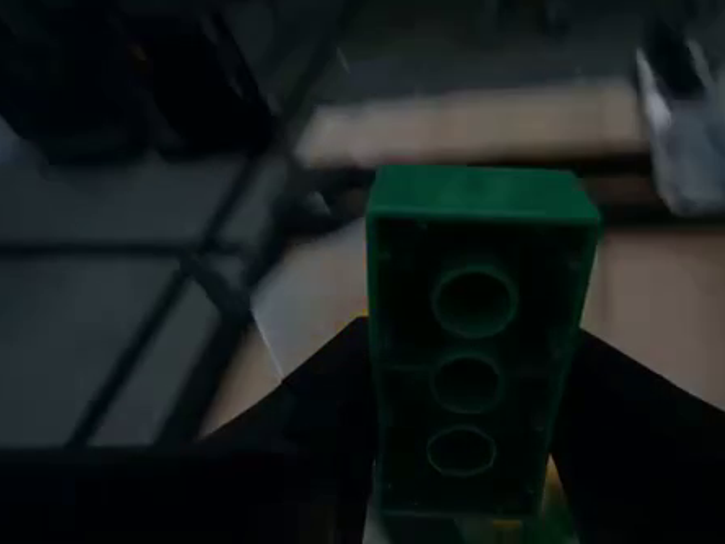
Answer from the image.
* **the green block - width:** 30mm
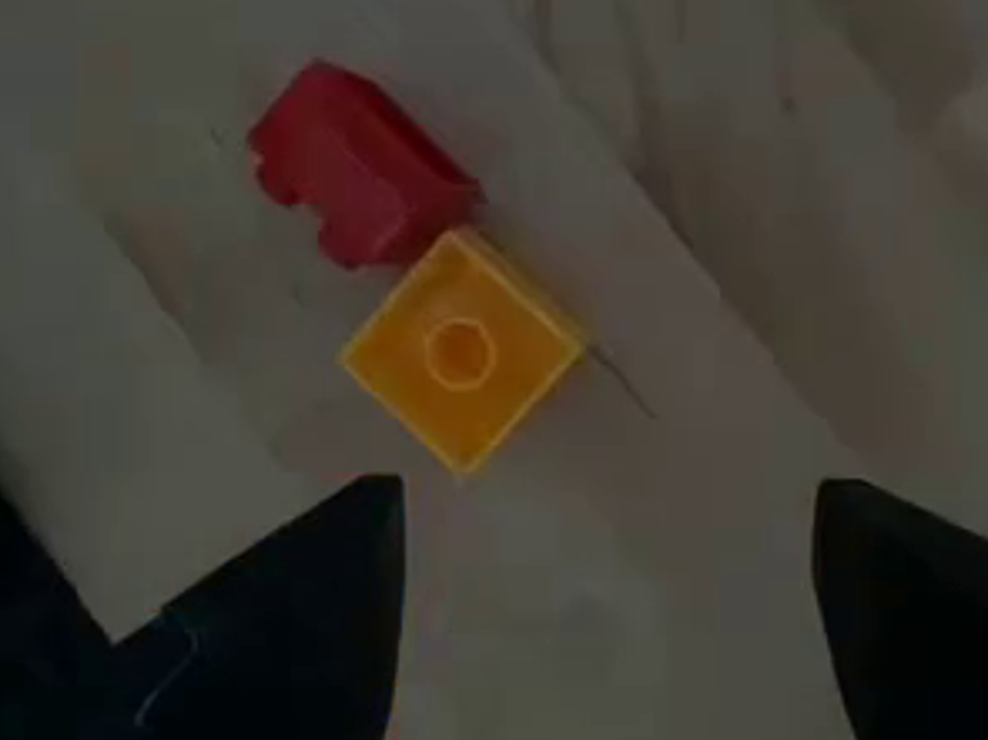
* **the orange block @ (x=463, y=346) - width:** 31mm
